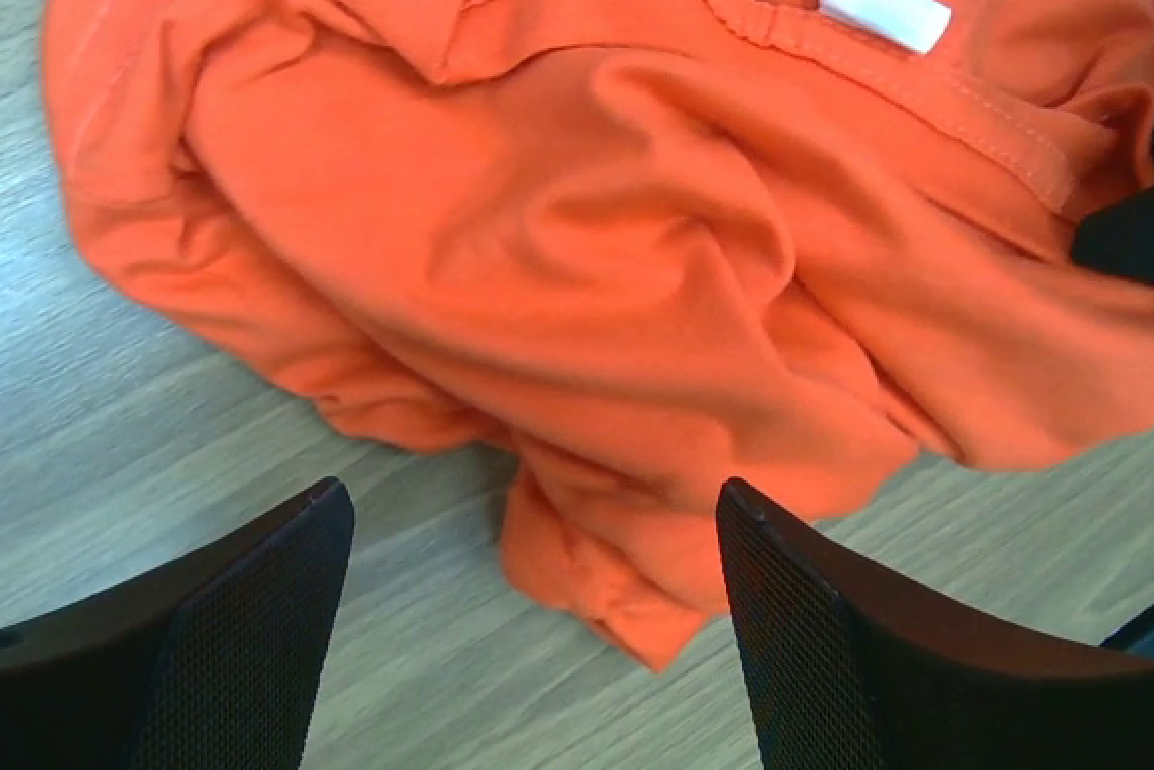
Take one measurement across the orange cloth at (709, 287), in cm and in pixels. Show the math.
Actual size ≈ 22.8 cm
Endpoints: (121, 287), (1144, 287)
Size in pixels = 1144 − 121 = 1023 px
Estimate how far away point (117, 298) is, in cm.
16.4
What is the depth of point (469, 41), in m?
0.16
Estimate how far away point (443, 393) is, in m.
0.17
